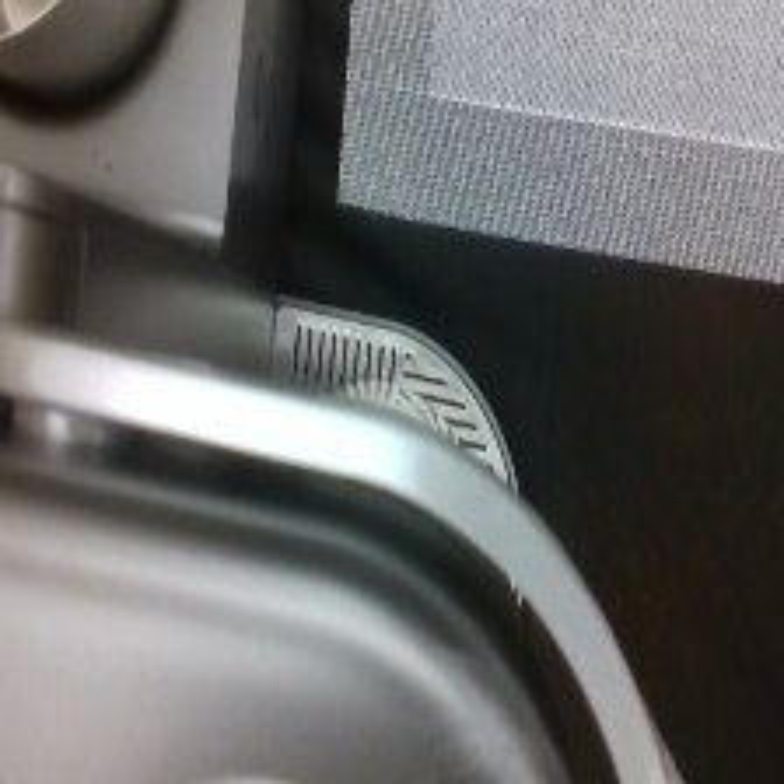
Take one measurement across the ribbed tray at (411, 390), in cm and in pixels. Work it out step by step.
Physical size ≈ 10.8 cm
Edge pixels: (277, 320), (494, 425)
Size in the image = √((494 - 277)² + (425 - 320)²) = 241 px
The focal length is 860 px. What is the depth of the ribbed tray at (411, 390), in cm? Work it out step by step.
Distance from the camera = focal length · physical size / size in the image = 860 · 10.8 / 241 = 38.5 cm
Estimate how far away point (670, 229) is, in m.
0.422
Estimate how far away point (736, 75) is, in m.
0.420
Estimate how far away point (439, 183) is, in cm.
42.4
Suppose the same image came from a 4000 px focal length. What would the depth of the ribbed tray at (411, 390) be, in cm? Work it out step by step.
Distance from the camera = focal length · physical size / size in the image = 4000 · 10.8 / 241 = 179.3 cm
